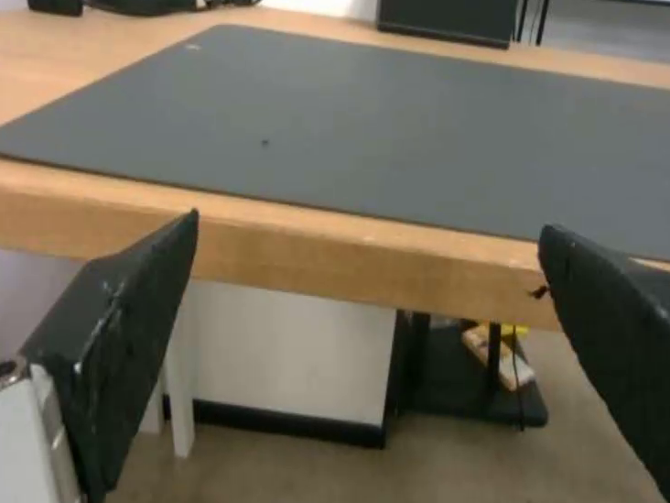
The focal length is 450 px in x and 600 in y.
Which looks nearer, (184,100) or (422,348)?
(184,100)

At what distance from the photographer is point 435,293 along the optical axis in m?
0.21

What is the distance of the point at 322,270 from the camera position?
209 mm

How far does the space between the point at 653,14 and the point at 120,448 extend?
3.46 metres

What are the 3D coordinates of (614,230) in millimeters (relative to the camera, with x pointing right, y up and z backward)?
(143, 8, -227)

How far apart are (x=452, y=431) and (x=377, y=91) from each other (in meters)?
0.99

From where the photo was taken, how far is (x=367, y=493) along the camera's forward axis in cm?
105.8

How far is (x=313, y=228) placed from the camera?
205 mm

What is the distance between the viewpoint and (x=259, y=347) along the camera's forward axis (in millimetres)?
1093

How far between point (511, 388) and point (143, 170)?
128.2 centimetres

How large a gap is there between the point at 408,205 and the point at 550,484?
3.681 ft

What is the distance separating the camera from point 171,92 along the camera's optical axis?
0.32 m

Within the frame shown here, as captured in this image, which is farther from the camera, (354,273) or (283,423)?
(283,423)

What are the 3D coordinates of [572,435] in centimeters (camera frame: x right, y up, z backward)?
(66.7, -38.8, -125.2)

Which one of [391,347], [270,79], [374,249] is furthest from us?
[391,347]

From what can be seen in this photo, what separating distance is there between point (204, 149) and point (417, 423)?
42.89 inches

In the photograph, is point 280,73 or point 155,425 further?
point 155,425

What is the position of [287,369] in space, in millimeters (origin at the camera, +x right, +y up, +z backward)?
(-118, -220, -1111)

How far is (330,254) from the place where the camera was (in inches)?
8.11

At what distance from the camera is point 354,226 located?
20.8cm

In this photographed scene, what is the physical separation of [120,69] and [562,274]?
1.136 feet

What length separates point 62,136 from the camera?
0.24 metres

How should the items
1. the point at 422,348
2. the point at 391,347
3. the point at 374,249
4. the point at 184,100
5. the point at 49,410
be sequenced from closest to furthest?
the point at 49,410 < the point at 374,249 < the point at 184,100 < the point at 391,347 < the point at 422,348
